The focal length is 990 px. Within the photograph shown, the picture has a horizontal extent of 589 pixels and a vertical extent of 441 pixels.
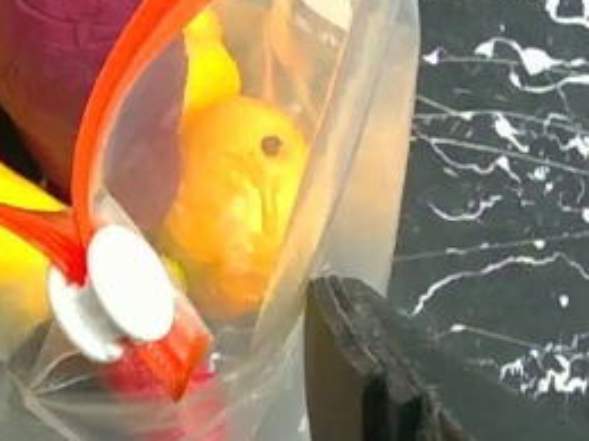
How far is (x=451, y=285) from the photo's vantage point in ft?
1.38

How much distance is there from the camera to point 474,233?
0.43 metres

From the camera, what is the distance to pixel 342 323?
0.399ft

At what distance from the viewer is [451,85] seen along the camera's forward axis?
0.46 meters

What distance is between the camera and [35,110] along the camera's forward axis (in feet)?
0.62

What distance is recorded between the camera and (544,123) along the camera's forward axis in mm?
479

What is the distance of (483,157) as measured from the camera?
1.486ft
